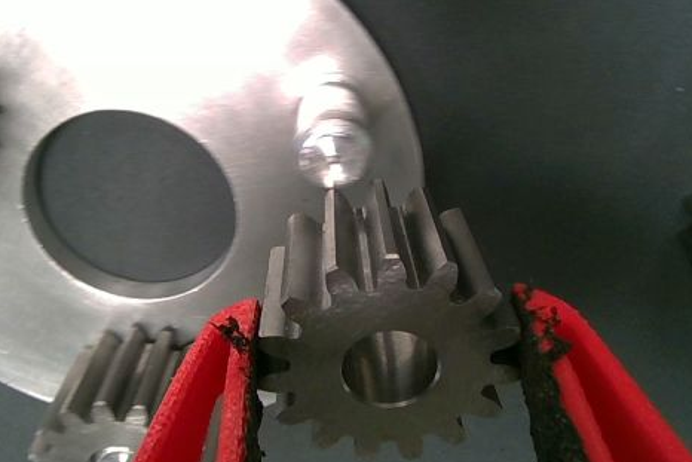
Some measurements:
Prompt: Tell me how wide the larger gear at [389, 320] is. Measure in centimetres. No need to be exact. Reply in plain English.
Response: The span of the larger gear at [389, 320] from edge to edge is 4 centimeters.

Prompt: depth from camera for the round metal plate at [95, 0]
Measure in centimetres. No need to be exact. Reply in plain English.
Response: By my estimate, the round metal plate at [95, 0] is 11 centimeters from the camera.

